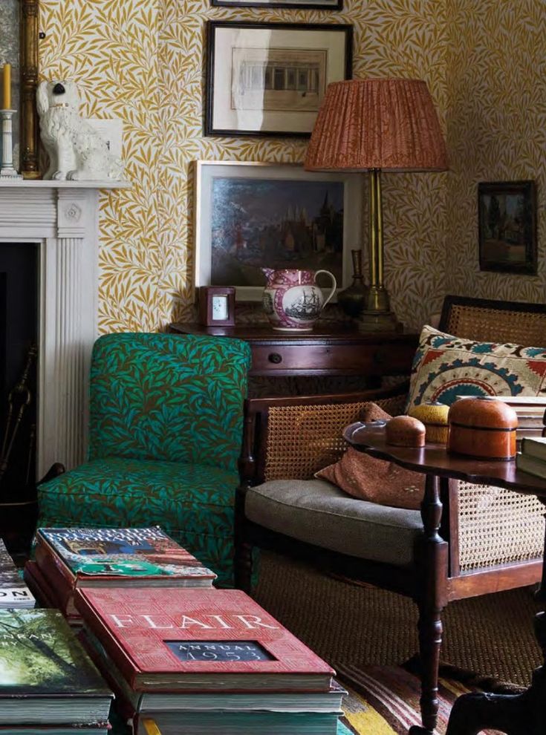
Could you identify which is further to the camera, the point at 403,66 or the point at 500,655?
the point at 403,66

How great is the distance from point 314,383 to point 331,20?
54.9 inches

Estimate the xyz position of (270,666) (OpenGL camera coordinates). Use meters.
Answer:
(0.00, -0.33, -1.18)

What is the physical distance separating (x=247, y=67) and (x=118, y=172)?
0.69 meters

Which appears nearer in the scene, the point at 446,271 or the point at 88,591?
the point at 88,591

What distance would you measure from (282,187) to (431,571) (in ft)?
6.95

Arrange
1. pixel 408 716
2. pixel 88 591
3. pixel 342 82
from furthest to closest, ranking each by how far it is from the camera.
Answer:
pixel 342 82 → pixel 408 716 → pixel 88 591

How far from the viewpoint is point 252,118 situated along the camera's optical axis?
13.2ft

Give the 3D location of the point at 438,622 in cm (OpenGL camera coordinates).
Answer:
(36, -56, -234)

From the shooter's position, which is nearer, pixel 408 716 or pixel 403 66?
pixel 408 716

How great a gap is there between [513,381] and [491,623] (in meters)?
0.77

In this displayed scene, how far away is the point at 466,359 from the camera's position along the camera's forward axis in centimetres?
297

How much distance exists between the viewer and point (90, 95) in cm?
374

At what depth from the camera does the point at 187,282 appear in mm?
4051

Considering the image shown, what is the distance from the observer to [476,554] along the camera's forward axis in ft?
7.97

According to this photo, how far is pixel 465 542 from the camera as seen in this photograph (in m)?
2.41

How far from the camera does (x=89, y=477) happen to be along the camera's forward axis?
310cm

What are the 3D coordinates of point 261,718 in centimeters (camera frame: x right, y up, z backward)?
(-1, -38, -116)

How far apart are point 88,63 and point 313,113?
874 mm

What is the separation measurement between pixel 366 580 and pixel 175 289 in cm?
182

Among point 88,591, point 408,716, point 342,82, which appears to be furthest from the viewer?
point 342,82

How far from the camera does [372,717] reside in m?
2.42

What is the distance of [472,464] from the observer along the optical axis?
1.86 metres
